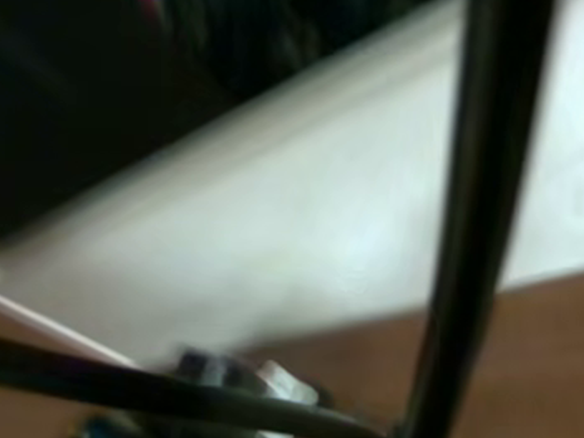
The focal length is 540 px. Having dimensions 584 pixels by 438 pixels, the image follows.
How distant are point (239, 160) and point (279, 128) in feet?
0.268

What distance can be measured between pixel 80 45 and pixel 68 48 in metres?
0.018

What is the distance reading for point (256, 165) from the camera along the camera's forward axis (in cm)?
67.5

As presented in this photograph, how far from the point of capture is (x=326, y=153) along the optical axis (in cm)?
62.8

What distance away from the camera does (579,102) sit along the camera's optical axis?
482 mm

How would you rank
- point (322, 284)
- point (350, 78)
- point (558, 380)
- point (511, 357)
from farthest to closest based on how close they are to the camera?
point (322, 284) > point (511, 357) > point (558, 380) > point (350, 78)

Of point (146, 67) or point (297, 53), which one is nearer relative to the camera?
point (297, 53)

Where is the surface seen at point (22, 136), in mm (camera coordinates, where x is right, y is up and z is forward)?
(-372, 114, 834)

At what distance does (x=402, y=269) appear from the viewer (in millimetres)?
776

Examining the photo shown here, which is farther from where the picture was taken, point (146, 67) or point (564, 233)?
point (146, 67)

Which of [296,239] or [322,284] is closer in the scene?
[296,239]

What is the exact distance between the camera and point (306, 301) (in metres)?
0.915

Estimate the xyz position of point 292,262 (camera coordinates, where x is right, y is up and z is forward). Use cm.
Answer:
(0.5, -6.8, 83.4)

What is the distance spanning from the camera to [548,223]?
62.2 centimetres

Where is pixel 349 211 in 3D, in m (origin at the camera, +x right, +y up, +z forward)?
(0.077, 0.009, 0.700)

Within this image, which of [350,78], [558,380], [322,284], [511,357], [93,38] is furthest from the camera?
[322,284]

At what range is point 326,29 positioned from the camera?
57.0cm

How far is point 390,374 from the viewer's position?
2.531 ft

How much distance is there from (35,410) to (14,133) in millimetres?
609

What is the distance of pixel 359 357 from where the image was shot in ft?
2.731

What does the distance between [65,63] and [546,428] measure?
72.8cm

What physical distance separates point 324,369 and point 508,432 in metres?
0.340

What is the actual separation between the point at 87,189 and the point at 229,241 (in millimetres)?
225
